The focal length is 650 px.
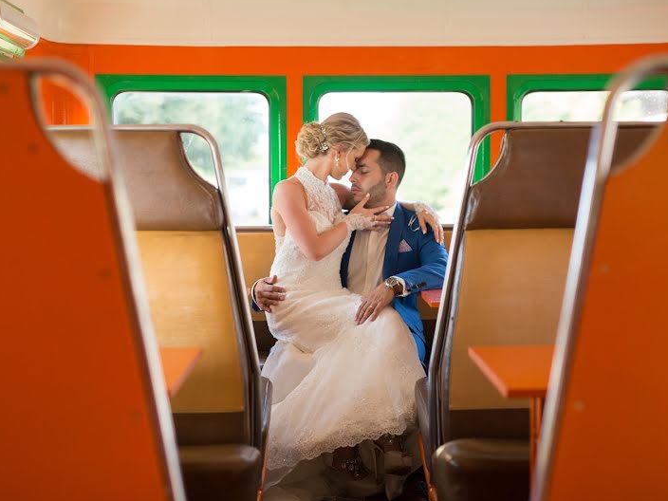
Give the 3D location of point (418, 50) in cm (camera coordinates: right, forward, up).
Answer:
(63, 473, 148)

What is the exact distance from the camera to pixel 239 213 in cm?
483

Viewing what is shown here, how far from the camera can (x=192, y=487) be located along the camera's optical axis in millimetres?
1758

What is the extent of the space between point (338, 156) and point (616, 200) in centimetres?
211

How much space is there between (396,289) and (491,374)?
51.9 inches

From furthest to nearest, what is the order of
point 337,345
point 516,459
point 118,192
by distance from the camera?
point 337,345, point 516,459, point 118,192

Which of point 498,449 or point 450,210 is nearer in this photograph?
point 498,449

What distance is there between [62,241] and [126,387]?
0.27m

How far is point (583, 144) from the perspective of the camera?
1807 mm

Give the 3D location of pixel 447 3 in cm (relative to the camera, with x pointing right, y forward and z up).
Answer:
(82, 462, 179)

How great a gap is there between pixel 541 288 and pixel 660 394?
0.90 m

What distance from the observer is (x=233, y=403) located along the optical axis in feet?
6.26

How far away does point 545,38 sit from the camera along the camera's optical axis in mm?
4698

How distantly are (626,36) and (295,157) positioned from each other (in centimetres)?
262

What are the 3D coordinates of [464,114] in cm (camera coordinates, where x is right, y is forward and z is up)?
(98, 479, 102)

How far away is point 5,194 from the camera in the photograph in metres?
1.03

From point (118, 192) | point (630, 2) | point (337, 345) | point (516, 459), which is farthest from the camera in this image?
point (630, 2)

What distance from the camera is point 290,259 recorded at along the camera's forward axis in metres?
3.02

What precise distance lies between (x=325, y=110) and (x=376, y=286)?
6.98ft

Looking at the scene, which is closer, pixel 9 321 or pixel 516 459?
pixel 9 321

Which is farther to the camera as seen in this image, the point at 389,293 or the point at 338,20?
the point at 338,20

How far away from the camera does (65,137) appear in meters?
1.74

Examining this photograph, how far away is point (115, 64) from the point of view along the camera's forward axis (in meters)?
4.77
